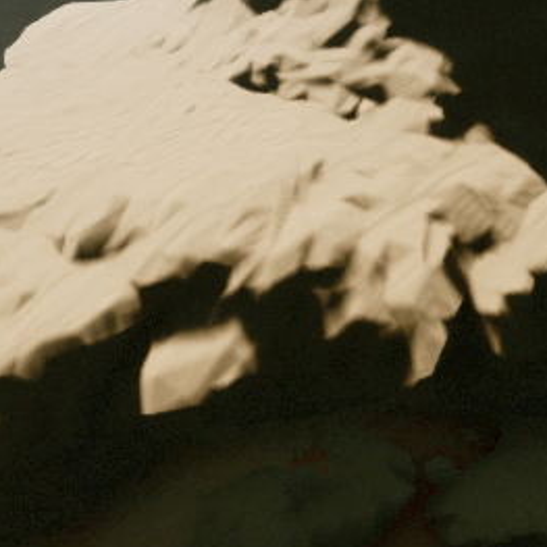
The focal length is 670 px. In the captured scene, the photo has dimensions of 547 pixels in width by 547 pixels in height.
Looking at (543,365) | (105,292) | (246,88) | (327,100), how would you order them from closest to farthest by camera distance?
(543,365) → (105,292) → (327,100) → (246,88)

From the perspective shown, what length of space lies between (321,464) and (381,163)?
5.42m

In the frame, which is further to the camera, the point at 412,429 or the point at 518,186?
the point at 412,429

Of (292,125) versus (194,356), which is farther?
(292,125)

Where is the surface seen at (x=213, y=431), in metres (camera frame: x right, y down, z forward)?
(-1.13, 2.78, 13.17)

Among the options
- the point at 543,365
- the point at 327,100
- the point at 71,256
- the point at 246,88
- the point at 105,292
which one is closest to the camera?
the point at 543,365

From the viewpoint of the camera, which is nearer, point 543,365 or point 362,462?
point 543,365

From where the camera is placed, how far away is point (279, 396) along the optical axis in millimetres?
11076

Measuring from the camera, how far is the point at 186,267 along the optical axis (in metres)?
11.4

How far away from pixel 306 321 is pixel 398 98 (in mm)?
4929

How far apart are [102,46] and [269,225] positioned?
40.0 feet

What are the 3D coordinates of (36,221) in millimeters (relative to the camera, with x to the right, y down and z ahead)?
(-4917, -1164, 13746)

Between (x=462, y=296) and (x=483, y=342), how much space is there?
739mm

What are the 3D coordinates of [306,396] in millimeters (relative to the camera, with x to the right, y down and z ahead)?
(512, 1794, 10993)

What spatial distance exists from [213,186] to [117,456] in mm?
5189

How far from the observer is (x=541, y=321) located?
10753 millimetres

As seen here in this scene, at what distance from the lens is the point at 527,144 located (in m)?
11.8

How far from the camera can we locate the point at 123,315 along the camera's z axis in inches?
463

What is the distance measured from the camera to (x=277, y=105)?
13.8 metres

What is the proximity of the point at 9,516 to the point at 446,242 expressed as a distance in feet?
28.9

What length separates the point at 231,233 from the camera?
11211 mm

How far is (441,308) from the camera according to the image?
10.4 meters

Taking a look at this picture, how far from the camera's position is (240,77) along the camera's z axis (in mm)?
15401
